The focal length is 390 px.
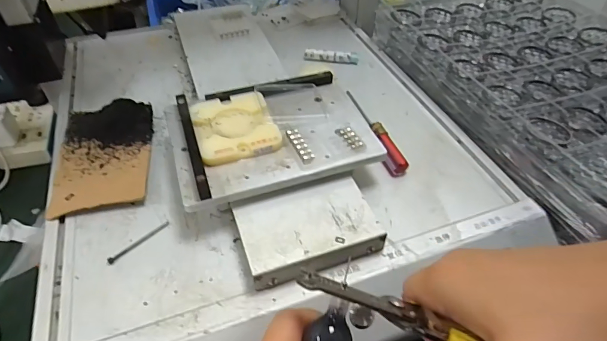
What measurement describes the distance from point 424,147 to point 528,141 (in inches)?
4.16

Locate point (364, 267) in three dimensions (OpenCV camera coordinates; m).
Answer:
(0.053, 0.084, 0.336)

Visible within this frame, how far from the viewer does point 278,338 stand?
0.612ft

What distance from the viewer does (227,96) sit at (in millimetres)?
430

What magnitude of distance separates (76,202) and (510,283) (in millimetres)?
373

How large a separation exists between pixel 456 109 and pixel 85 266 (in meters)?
0.441

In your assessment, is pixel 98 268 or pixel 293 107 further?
pixel 293 107

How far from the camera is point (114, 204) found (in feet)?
1.253

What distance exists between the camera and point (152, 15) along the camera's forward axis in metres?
0.849

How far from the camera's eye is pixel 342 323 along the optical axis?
0.192 metres

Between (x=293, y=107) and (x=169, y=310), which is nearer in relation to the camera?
(x=169, y=310)

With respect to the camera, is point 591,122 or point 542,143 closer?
point 542,143

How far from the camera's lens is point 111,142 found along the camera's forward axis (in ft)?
1.422

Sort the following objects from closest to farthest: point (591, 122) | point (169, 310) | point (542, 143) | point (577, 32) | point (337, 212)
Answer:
point (169, 310)
point (337, 212)
point (542, 143)
point (591, 122)
point (577, 32)

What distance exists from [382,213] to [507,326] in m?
0.223

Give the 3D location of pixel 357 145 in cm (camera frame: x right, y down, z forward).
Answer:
(5.4, -2.5, 38.2)

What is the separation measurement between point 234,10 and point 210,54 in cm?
13.3

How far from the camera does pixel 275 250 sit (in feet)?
1.063

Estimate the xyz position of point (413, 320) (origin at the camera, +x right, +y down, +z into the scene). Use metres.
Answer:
(0.051, 0.070, 0.180)

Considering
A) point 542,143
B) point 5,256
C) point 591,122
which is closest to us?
point 542,143

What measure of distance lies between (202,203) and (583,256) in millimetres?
269

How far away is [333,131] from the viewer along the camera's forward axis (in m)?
0.402

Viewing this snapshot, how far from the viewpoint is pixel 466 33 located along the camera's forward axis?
1.893 ft
